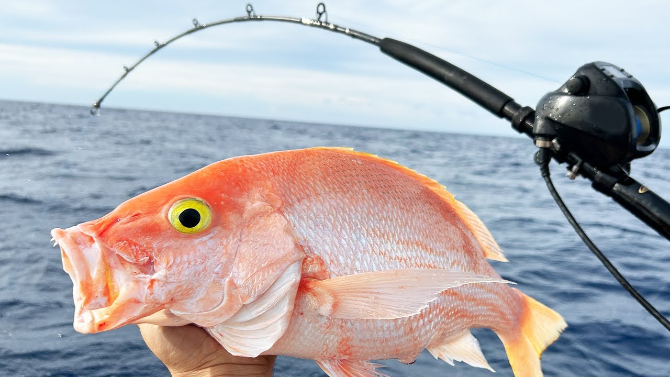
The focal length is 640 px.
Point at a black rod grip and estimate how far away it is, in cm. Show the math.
Position in the image: (447, 74)
Edge pixels: (382, 40), (504, 105)
Span in pixels = sqrt((504 - 382)**2 + (105 - 40)**2) = 138 px
Real span ~ 21.3 cm
Depth = focal length * real span / span in pixels = 640 * 21.3 / 138 = 98.8 cm
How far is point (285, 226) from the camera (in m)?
0.748
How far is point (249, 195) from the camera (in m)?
0.767
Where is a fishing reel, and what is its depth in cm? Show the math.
Position in the image: (600, 117)
Edge pixels: (535, 109), (660, 124)
Span in pixels = sqrt((660 - 535)**2 + (124 - 109)**2) = 126 px
Real span ~ 15.3 cm
Depth = focal length * real span / span in pixels = 640 * 15.3 / 126 = 77.7 cm
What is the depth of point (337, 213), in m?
0.786
